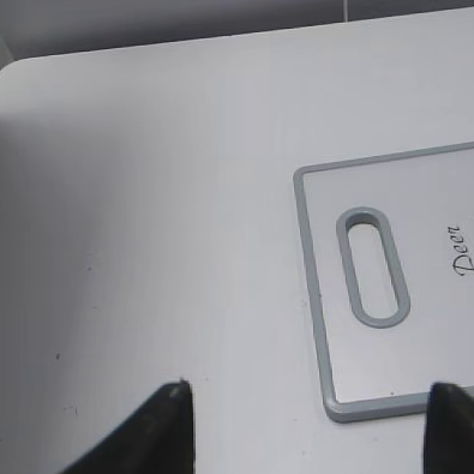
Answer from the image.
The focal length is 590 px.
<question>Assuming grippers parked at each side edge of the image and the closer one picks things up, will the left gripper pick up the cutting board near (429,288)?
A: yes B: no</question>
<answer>B</answer>
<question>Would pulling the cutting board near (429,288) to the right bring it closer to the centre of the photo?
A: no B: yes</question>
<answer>A</answer>
